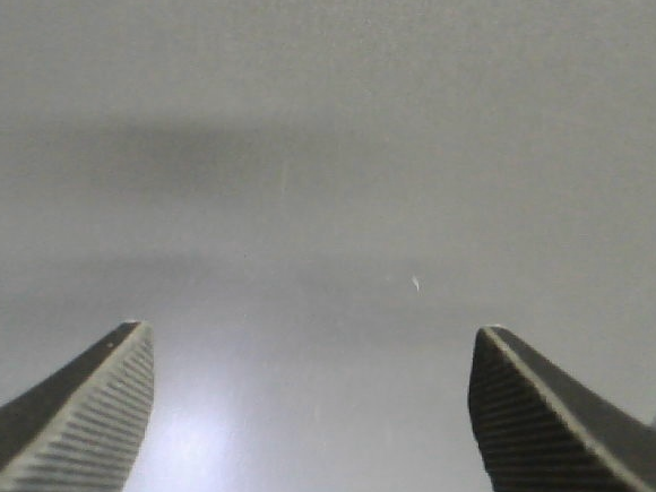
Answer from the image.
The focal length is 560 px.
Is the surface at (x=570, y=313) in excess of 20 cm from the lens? Yes
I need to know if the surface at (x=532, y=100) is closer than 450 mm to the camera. Yes
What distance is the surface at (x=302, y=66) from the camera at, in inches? 8.2
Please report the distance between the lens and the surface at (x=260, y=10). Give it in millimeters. 199
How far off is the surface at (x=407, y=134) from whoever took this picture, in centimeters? 22.1
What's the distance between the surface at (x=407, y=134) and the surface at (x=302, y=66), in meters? 0.049
